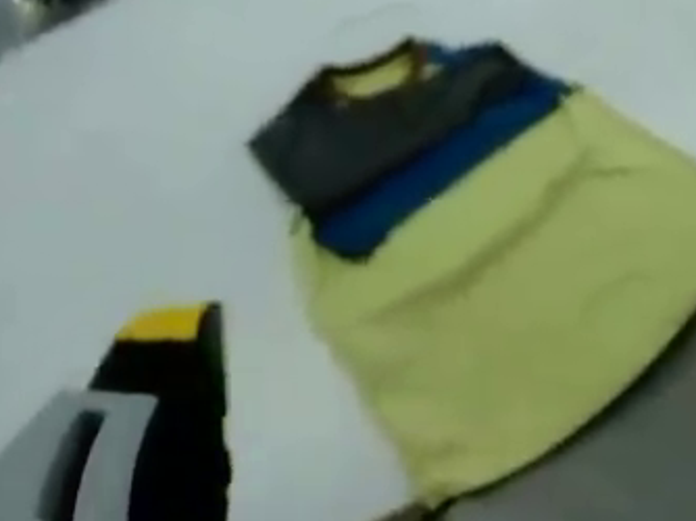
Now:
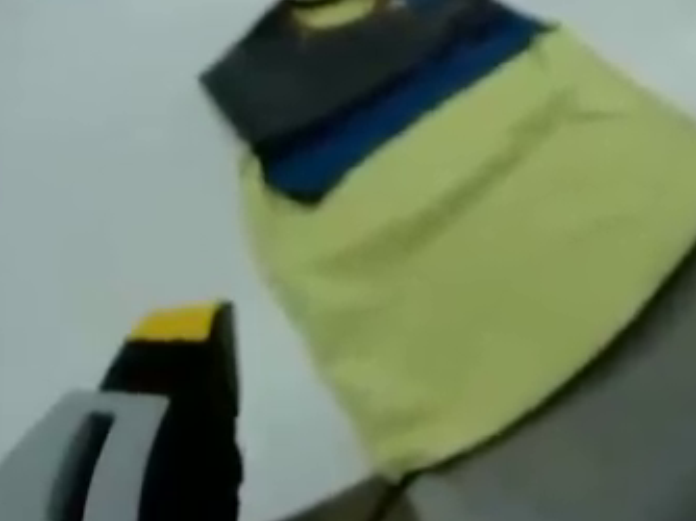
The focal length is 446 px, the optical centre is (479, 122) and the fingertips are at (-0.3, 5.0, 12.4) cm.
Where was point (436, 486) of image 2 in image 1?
[472, 510]
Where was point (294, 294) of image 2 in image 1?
[342, 344]
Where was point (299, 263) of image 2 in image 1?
[346, 316]
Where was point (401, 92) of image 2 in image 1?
[438, 154]
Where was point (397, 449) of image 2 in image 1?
[436, 479]
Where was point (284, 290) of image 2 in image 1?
[332, 340]
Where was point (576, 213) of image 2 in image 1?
[601, 264]
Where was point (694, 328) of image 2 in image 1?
out of view
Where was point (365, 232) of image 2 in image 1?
[408, 286]
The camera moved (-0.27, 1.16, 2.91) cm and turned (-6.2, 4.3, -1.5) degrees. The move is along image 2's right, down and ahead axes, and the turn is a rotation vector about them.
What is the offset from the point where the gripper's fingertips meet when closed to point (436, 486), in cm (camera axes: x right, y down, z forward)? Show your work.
Match in image 1: (472, 510)
Lens distortion: too large to triangulate
Depth by eye ≈ 17.0 cm
Right of the camera ≈ -2.2 cm
Down from the camera ≈ 18.7 cm
Offset = (right, down, depth) − fingertips = (-2.2, 18.7, 17.0) − (-0.3, 5.0, 12.4) = (-1.9, 13.7, 4.6) cm
Is that point where the fingertips would close? no
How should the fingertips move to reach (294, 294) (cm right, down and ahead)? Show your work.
Match in image 1: (342, 344)
Lens distortion: too large to triangulate
Depth by eye ≈ 23.5 cm
Right of the camera ≈ -11.1 cm
Down from the camera ≈ 10.3 cm
Offset = (right, down, depth) − fingertips = (-11.1, 10.3, 23.5) − (-0.3, 5.0, 12.4) = (-10.8, 5.3, 11.1) cm
Is that point where the fingertips would close? no
